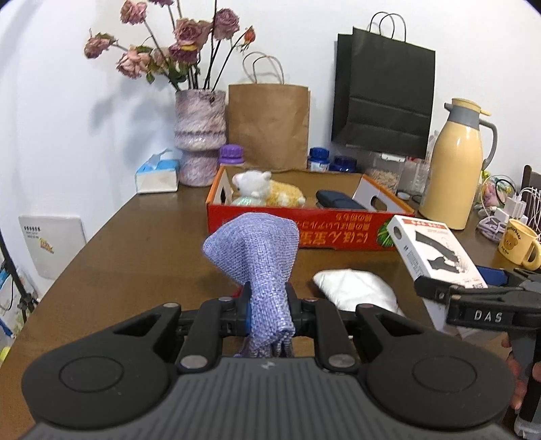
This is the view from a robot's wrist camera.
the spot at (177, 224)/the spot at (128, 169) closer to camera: the spot at (177, 224)
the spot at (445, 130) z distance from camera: 451 millimetres
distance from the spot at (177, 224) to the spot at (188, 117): 260 millimetres
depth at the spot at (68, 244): 758 millimetres
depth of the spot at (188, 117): 512 millimetres
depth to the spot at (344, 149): 683 millimetres
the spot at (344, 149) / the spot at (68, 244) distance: 1049 millimetres
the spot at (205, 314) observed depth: 85 millimetres
